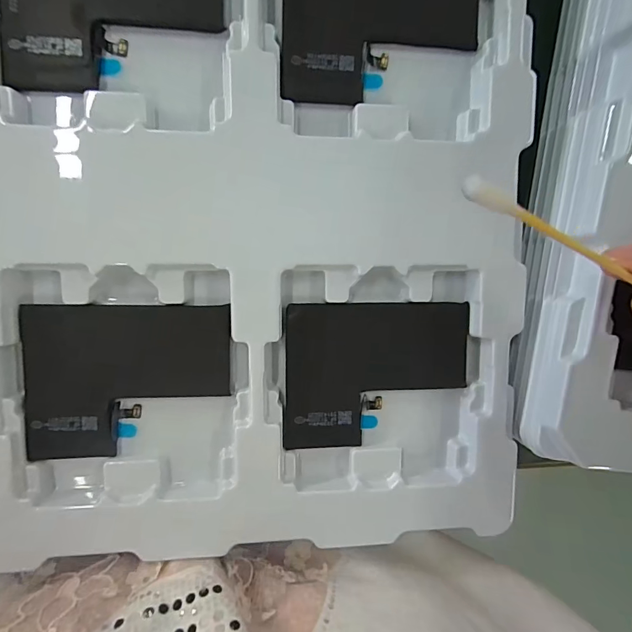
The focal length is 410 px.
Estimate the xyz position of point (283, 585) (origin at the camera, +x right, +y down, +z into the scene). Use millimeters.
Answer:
(-13, 105, 159)

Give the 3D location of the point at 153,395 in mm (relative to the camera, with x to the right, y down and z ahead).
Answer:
(-66, 32, 165)

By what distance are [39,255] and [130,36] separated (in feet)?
0.289

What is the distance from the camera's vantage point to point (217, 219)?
0.502 ft

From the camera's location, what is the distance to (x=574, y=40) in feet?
0.555

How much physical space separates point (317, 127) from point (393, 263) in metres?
0.062

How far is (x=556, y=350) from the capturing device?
0.161 metres

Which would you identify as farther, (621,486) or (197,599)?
(621,486)

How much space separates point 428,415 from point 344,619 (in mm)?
84

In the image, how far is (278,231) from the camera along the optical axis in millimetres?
155

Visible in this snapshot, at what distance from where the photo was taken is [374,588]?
0.537 ft

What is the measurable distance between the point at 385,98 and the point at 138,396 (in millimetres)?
156

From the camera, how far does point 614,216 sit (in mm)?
150

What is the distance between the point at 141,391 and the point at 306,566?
0.106 m

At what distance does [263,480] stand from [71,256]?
0.112m

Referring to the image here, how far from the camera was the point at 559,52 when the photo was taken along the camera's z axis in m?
0.177

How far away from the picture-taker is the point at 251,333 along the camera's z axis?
0.156 metres

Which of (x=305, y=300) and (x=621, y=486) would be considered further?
(x=621, y=486)

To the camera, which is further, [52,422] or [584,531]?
[584,531]

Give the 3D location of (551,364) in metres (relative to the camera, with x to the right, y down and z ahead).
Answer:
(0.094, 0.020, 0.163)

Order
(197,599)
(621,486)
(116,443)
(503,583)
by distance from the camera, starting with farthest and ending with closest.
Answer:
(621,486)
(503,583)
(116,443)
(197,599)

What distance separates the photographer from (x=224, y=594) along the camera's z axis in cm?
14.5

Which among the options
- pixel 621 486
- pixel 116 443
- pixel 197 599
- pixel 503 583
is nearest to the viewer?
pixel 197 599
